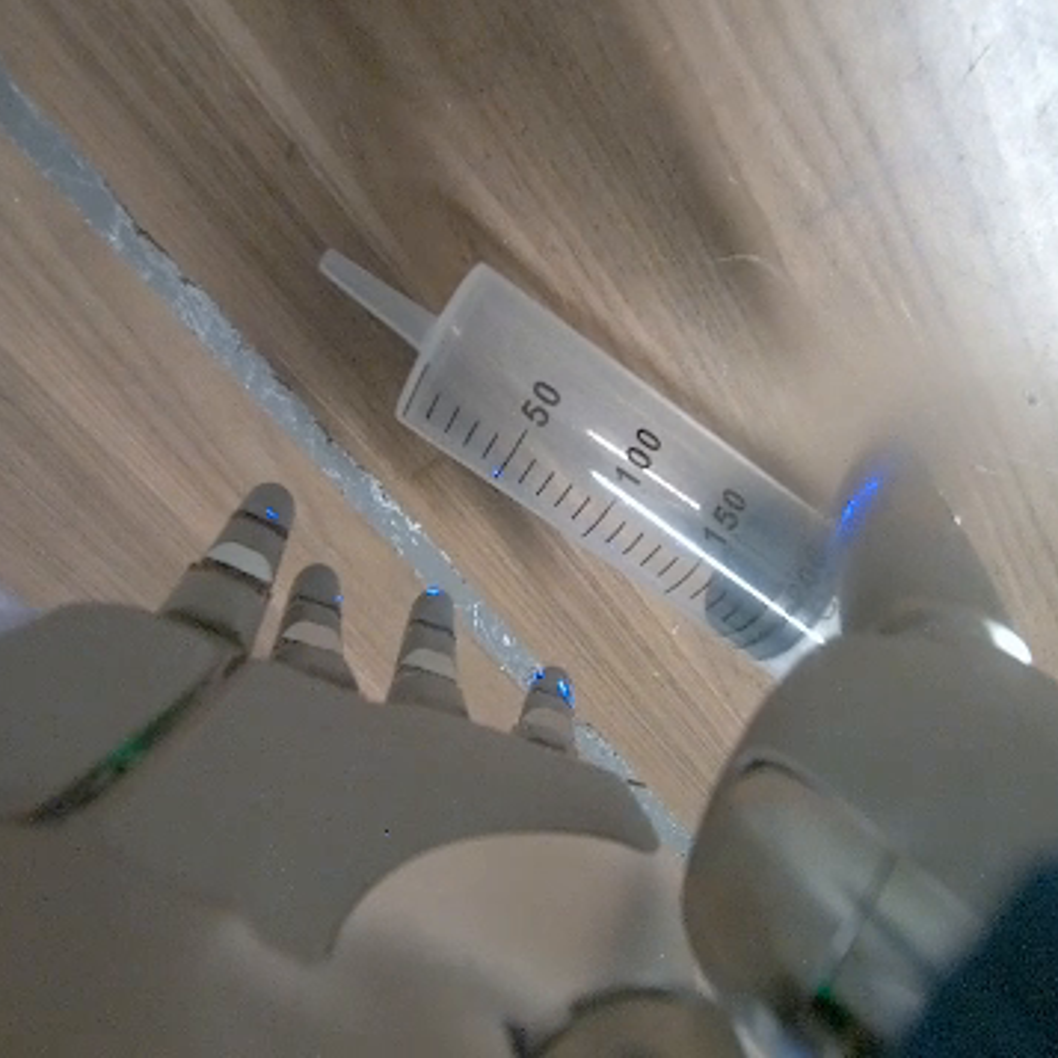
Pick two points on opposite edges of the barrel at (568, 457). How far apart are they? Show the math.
Actual size ≈ 4.4 cm
Edge pixels: (531, 508), (630, 375)
Apparent size = √((630 - 531)² + (508 - 375)²) = 166 px
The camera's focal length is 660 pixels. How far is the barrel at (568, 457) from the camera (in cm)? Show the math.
Depth = focal length × actual size / apparent size = 660 × 4.4 / 166 = 17.5 cm
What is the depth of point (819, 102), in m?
0.156
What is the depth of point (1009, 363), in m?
0.180
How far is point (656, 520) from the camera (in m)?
0.183
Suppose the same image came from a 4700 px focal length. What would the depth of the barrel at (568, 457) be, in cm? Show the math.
Depth = focal length × actual size / apparent size = 4700 × 4.4 / 166 = 124.6 cm
